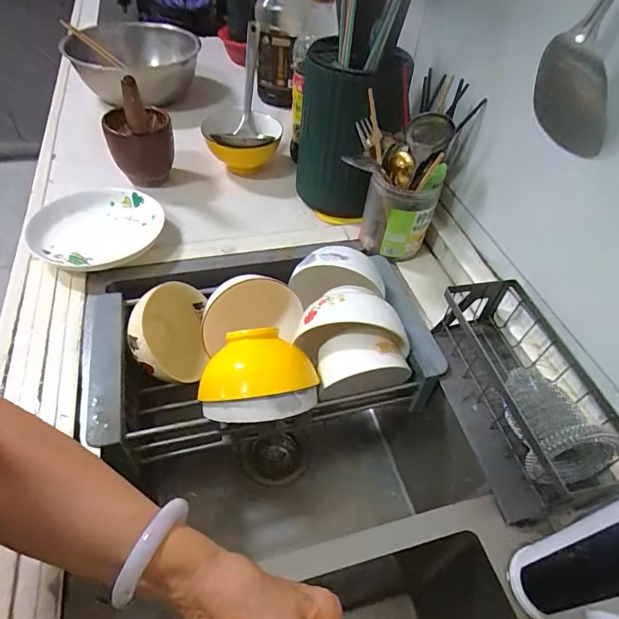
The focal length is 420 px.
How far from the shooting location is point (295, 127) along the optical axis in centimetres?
75.6

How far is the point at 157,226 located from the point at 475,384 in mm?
486

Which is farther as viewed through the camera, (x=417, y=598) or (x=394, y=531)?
(x=417, y=598)

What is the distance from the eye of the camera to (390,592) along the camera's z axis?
1.674 ft

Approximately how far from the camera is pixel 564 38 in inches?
14.88

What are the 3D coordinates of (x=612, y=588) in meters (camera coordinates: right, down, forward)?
(0.197, 0.182, 0.270)

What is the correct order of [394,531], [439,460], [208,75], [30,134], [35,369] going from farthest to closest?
[30,134] → [208,75] → [439,460] → [35,369] → [394,531]

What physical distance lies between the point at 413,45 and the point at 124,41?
626mm

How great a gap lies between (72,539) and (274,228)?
51.1 cm

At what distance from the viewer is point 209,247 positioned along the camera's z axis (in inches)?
24.53

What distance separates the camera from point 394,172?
0.562m

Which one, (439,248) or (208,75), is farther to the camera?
(208,75)

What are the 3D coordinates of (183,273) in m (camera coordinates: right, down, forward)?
(-0.174, -0.049, 0.587)

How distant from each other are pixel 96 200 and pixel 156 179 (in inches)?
4.17

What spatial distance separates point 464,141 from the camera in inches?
23.16

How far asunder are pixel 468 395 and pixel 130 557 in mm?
370

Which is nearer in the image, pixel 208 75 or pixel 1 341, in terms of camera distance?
pixel 1 341

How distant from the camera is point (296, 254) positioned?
62.3cm

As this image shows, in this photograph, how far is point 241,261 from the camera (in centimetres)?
61.3

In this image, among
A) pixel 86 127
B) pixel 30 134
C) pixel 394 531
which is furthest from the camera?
pixel 30 134

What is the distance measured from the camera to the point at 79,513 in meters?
0.266

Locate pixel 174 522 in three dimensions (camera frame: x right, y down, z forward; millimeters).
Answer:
(-91, 144, 280)

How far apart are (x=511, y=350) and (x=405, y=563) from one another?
28.7 cm
